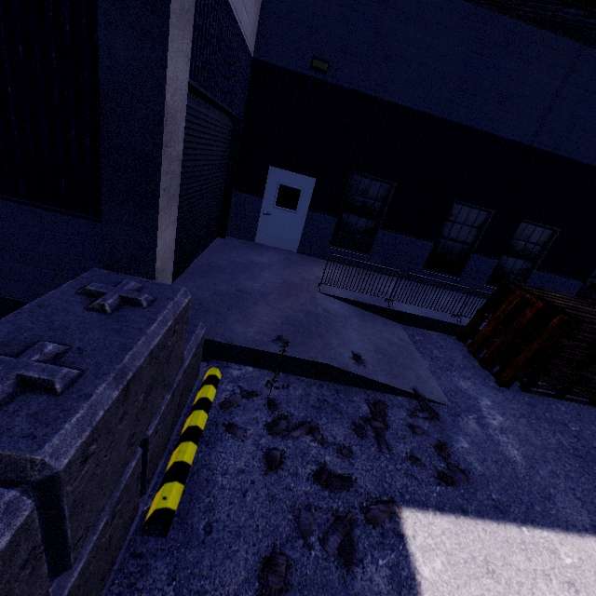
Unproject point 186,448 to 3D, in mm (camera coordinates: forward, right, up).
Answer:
(3314, -1238, -1673)

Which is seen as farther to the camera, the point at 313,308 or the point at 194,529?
the point at 313,308

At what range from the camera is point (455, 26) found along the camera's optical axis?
7.83m

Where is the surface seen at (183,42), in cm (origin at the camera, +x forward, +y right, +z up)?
(339, -130, 291)

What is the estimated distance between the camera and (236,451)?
3602mm

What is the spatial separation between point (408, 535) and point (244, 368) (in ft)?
10.0

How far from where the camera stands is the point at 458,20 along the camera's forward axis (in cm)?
779

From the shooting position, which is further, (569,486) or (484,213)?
(484,213)

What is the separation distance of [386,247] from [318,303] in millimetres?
4525

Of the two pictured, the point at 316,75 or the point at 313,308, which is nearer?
the point at 313,308

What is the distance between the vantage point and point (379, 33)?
7.88 m

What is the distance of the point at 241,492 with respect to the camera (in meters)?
3.20

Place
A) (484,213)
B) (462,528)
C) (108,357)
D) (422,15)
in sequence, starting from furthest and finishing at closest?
(484,213)
(422,15)
(462,528)
(108,357)

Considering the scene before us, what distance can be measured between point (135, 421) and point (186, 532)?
1400 millimetres

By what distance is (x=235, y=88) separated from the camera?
693 centimetres

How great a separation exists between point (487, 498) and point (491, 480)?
36cm

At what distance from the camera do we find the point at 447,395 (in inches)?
226

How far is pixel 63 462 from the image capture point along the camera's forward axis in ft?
4.43

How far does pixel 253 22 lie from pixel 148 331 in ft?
28.3

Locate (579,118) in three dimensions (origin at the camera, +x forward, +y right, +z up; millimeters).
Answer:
(8750, 8271, 5264)

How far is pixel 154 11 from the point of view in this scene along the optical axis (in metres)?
2.95

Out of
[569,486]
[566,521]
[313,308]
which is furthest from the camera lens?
[313,308]

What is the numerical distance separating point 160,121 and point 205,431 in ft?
12.1
